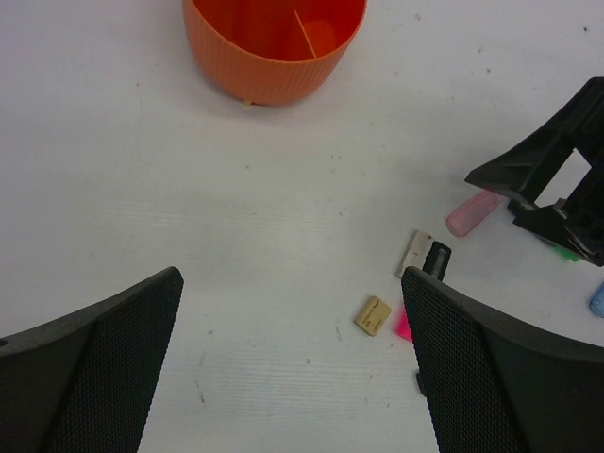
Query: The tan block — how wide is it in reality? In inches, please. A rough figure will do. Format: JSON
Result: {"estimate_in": 1}
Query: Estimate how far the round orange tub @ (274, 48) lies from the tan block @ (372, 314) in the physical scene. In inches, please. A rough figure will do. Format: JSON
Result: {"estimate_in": 10}
